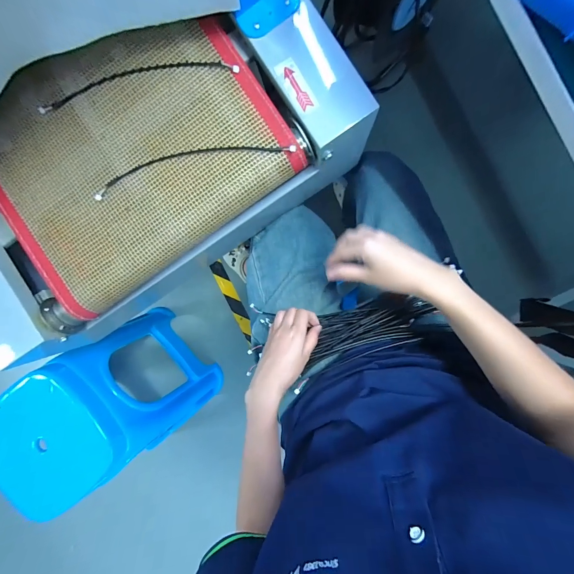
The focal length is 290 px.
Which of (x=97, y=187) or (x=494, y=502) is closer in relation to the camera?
(x=494, y=502)

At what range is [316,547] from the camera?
0.229m

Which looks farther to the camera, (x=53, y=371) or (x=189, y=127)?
(x=53, y=371)

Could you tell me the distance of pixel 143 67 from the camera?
1.288ft

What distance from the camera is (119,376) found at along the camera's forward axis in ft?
3.008

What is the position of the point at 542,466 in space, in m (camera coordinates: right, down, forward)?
(0.181, 0.127, 0.208)

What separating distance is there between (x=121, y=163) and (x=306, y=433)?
439 millimetres

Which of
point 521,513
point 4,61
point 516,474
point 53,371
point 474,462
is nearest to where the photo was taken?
point 521,513

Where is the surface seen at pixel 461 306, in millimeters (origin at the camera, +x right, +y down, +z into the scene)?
(182, 20, 306)

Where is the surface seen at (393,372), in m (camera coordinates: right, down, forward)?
(0.139, 0.112, 0.384)

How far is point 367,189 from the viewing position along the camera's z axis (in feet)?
1.620

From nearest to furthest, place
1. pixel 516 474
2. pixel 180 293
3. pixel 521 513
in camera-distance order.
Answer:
1. pixel 521 513
2. pixel 516 474
3. pixel 180 293

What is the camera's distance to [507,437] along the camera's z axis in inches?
9.47

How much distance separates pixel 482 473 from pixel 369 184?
412mm

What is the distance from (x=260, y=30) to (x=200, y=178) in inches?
7.54

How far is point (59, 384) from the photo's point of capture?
24.02 inches

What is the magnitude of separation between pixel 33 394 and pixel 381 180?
794 mm

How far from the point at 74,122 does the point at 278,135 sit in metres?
0.283

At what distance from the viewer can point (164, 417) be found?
2.527ft

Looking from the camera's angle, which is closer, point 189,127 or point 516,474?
point 516,474

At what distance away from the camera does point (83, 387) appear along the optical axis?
0.615 metres

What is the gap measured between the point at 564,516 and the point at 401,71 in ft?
3.551

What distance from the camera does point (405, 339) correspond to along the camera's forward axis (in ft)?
1.331
